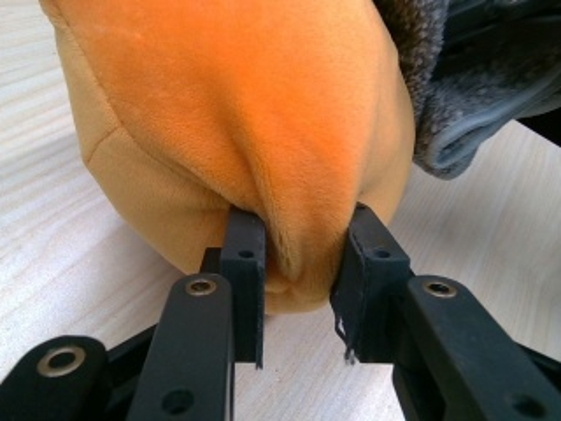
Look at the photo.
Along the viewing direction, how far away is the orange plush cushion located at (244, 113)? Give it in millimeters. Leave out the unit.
79
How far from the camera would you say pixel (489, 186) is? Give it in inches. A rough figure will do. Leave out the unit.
11
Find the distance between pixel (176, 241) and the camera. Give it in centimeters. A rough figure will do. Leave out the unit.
10
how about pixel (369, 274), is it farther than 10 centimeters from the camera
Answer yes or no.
no
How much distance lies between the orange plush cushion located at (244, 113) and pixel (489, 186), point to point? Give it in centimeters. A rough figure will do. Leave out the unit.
25
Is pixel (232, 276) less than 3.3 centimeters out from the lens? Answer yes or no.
no
